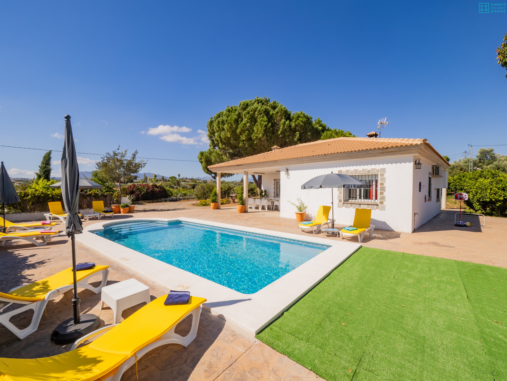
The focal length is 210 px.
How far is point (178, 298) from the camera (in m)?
2.961
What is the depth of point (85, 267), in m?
4.180
